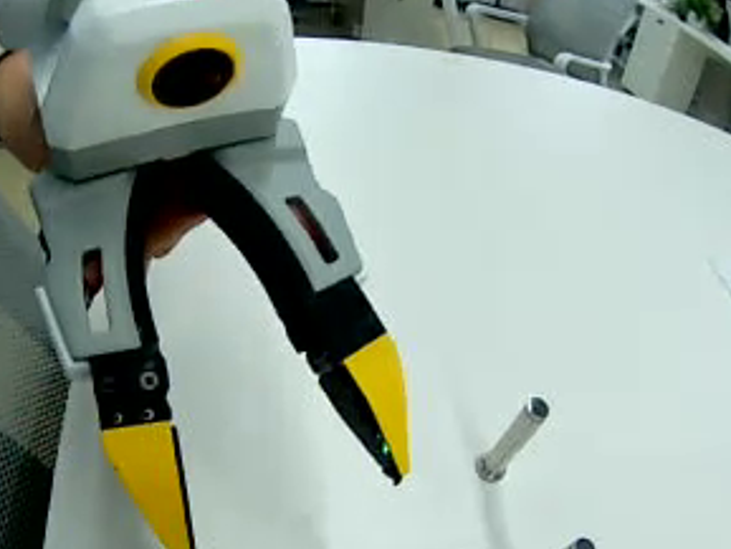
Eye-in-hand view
Input: the point at x=577, y=87 or the point at x=669, y=423 nearer to camera
Output: the point at x=669, y=423
Input: The point at x=112, y=188 — depth? No need to be exact.
Output: 16 cm
Input: Find the depth of the point at x=631, y=279. No need to be exact.
Output: 43 cm
Input: Length of the straight line joining the point at x=631, y=279 and the point at x=577, y=87? No need to be exact.
Output: 50 cm
Input: Tell me the distance from the camera to the point at x=527, y=241. No need to be exact.
Output: 43 cm
Input: Going by depth from the camera, is the point at x=274, y=507 the nearer one relative to the point at x=158, y=64? Answer yes or no.
Output: no
Input: How far is the point at x=527, y=241 located from the point at x=274, y=507? No need to be exact.
Output: 30 cm
Input: Estimate the real-world distance between the point at x=158, y=64 and the point at x=669, y=423. No need to be exact.
Output: 36 cm
